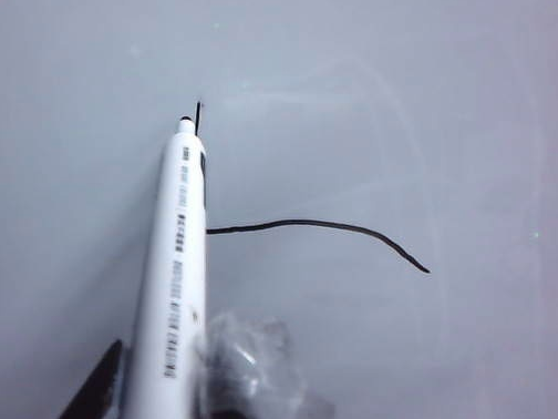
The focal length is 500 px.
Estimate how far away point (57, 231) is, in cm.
22.8
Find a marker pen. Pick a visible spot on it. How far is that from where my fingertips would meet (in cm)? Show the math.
Where the fingertips would meet: pixel (169, 350), depth ≈ 9.6 cm
Marker pen: pixel (181, 256), depth ≈ 11.0 cm
Forward = object depth - fingertip depth = 11.0 - 9.6 = 1.4 cm
Right of the fingertips ≈ 0.1 cm
Down from the fingertips ≈ -1.5 cm
Total distance = sqrt(forward^2 + right^2 + down^2) = sqrt(1.4^2 + 0.1^2 + (-1.5)^2) = 2.1 cm
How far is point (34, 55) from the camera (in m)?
0.203
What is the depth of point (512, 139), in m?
0.156
